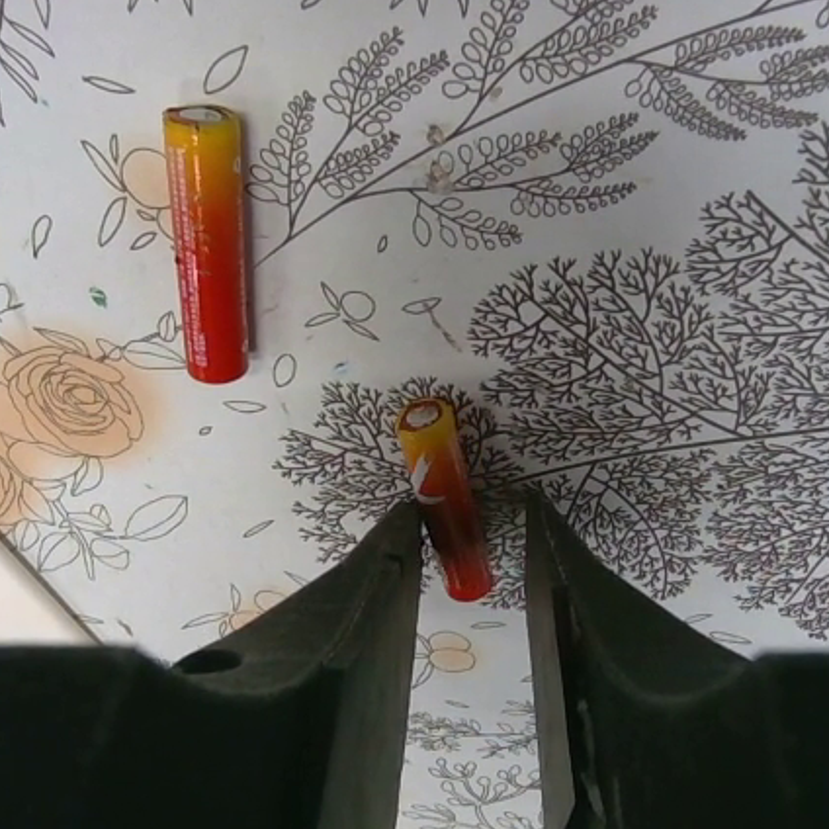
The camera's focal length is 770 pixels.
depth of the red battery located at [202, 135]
About 10.4 cm.
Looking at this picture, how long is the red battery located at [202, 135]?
About 4.3 cm.
